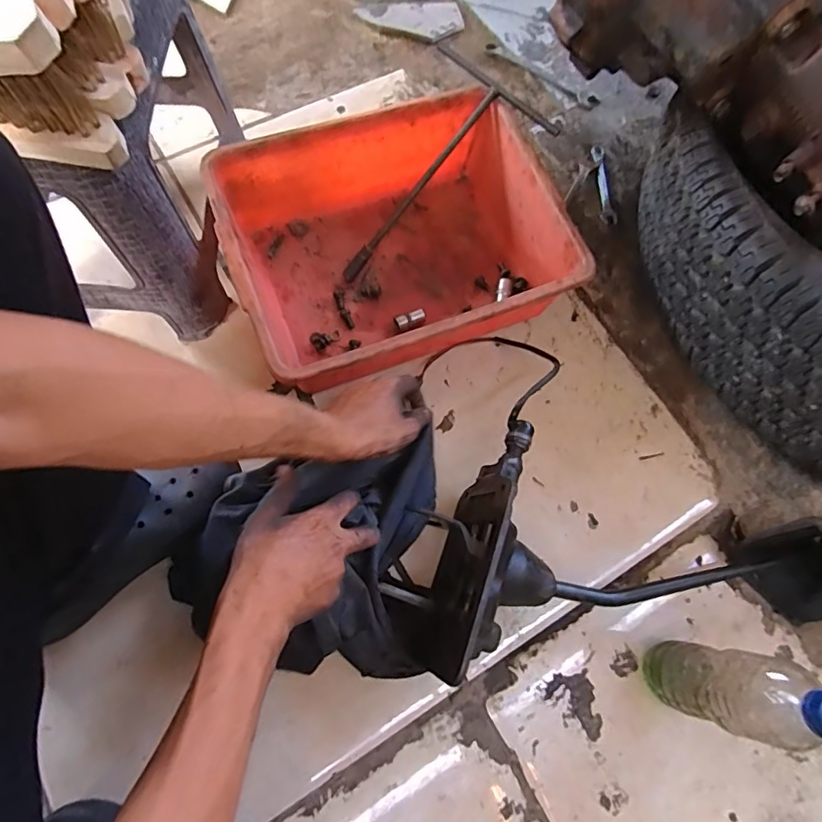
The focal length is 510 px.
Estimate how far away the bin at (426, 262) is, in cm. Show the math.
Edge pixels: (231, 282), (548, 178)
True size across the line of sight ≈ 41.8 cm
Apparent size = √((548 − 231)² + (282 − 178)²) = 334 px
Depth = focal length × true size ÷ apparent size = 510 × 41.8 ÷ 334 = 63.8 cm
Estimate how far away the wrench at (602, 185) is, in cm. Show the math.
Edge pixels: (595, 145), (610, 225)
True size across the line of sight ≈ 12.0 cm
Apparent size = √((610 − 595)² + (225 − 145)²) = 81 px
Depth = focal length × true size ÷ apparent size = 510 × 12.0 ÷ 81 = 75.6 cm
